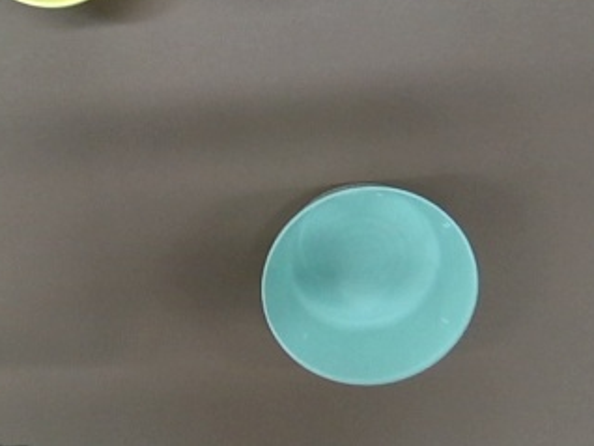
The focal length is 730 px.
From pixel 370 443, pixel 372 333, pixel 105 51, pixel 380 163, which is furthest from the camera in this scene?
pixel 370 443

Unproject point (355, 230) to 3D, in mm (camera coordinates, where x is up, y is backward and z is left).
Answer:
(-4, -446, -36)

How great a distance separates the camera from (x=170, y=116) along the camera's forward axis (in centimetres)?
41.8

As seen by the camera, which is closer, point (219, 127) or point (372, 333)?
point (219, 127)

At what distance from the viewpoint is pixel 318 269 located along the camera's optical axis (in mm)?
456

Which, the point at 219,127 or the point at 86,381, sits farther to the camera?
the point at 86,381

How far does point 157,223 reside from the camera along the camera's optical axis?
0.443 m

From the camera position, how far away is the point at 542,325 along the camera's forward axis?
475mm

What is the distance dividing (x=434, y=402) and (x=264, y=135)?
0.218 metres

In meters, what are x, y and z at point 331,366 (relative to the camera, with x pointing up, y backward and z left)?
(-0.088, -0.453, -0.021)

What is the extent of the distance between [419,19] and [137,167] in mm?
184

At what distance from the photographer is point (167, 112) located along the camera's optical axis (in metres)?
0.417

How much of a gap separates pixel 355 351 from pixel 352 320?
0.80 inches

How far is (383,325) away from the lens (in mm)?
467

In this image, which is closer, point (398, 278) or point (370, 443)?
point (398, 278)

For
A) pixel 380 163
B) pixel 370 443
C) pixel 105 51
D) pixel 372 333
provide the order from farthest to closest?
pixel 370 443
pixel 372 333
pixel 380 163
pixel 105 51

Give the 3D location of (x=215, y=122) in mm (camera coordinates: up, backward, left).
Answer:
(59, -420, 47)

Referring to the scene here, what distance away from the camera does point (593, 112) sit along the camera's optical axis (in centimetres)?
42.1

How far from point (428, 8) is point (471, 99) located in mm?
59

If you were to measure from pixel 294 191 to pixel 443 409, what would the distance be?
188 mm

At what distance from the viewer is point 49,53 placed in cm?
40.3

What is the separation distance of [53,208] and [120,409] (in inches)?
5.84

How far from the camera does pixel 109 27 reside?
15.68 inches
